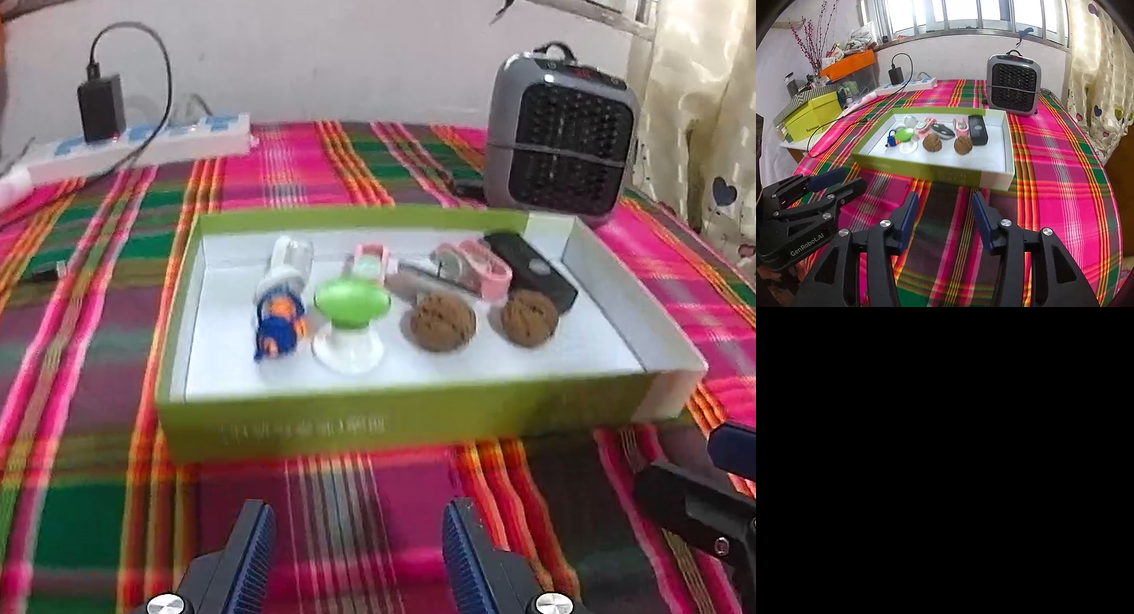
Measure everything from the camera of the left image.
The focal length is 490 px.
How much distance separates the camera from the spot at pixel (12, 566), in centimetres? Close to 12.2 centimetres.
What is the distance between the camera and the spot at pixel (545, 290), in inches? Depth: 10.0 inches.
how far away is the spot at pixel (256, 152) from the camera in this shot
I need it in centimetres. Roughly 46.0 centimetres.
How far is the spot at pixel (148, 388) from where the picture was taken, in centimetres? The camera is 19.9 centimetres from the spot at pixel (148, 388).
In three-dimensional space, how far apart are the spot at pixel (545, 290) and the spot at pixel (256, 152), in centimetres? roughly 32.6 centimetres
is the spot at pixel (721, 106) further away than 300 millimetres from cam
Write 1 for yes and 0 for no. 1
